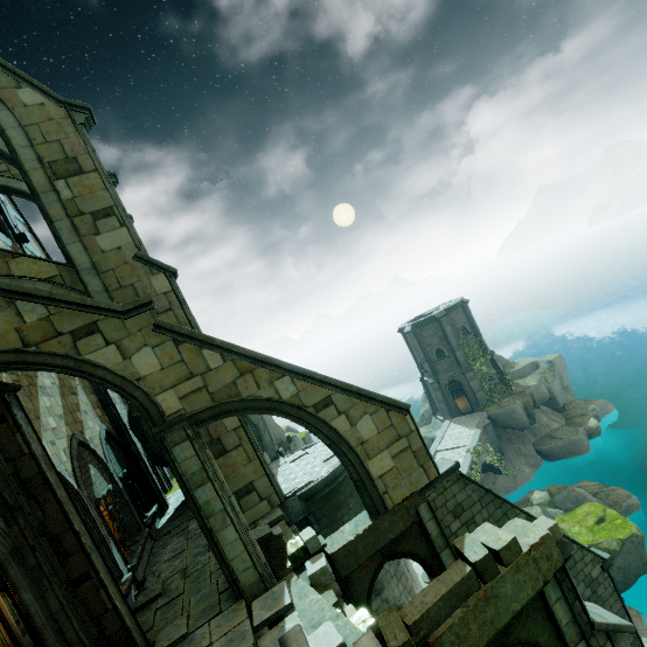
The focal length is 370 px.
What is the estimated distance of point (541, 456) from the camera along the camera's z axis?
3049 cm

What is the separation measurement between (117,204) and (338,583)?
13.7 meters

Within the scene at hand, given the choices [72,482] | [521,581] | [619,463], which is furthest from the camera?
[619,463]

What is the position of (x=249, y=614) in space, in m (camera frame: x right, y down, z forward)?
(-1.68, 6.65, 8.16)

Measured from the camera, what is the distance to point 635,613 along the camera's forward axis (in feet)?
52.5

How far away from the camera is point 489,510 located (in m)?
11.1

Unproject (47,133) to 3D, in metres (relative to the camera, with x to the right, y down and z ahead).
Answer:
(-9.20, -6.27, 13.06)

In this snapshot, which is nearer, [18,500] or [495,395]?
[18,500]

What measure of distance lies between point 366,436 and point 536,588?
16.2ft

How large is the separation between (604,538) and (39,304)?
24.5 meters

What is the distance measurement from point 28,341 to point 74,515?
4.01m

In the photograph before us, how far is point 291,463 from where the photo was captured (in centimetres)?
1790

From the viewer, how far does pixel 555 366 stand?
36444 mm

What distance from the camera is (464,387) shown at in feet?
112

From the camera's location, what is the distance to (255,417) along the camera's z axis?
777 inches

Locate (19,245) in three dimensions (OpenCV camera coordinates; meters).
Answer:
(-15.69, -3.91, 19.89)

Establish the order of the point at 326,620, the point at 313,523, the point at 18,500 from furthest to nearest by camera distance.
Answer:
the point at 313,523 > the point at 18,500 > the point at 326,620

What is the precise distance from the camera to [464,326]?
3487cm

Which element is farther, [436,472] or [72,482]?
[72,482]

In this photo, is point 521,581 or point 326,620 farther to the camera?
point 326,620

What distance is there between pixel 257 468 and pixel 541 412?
30335mm

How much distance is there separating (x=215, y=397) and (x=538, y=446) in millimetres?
30811

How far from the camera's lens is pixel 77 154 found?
13.2 metres
